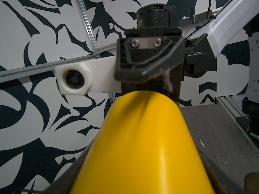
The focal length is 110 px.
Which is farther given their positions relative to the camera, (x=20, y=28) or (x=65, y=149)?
(x=65, y=149)

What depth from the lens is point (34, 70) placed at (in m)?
0.47

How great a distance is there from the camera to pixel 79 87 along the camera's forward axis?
0.13 m

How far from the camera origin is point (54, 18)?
58.1cm

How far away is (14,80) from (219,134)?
822 mm

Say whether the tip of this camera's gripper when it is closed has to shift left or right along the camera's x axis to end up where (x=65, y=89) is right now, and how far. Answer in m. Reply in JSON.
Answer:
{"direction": "left", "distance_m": 0.081}

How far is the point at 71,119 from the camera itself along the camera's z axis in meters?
0.62

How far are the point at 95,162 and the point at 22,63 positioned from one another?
0.57 meters

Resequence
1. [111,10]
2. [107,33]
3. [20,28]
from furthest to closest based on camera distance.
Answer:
[107,33] > [111,10] > [20,28]

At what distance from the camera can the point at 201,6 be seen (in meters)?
0.51

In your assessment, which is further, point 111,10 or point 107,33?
point 107,33

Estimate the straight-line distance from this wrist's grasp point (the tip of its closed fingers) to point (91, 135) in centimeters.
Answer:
69.4

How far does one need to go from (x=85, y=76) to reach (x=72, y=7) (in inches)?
31.47

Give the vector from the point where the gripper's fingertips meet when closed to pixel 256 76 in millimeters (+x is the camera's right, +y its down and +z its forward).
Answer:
(353, -103, 171)

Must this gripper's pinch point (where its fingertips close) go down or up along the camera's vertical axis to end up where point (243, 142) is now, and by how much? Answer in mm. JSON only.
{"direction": "down", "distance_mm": 112}

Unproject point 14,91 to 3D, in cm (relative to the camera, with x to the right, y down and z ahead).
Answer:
(-40.8, -1.9, 43.7)

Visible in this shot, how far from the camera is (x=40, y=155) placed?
1.587ft

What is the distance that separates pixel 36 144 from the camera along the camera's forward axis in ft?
1.56

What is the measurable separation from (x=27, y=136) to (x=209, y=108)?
862 mm

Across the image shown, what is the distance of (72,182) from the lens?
69 millimetres

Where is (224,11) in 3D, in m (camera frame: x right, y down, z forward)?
(0.202, -0.171, 0.203)

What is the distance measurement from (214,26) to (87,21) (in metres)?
0.81

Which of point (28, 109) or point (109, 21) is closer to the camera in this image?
point (28, 109)

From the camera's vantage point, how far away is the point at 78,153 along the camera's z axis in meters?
0.63

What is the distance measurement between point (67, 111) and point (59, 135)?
11.5cm

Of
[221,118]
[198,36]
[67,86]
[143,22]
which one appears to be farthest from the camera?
[221,118]

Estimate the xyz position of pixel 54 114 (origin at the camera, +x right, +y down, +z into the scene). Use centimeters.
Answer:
(-34.5, 7.4, 54.9)
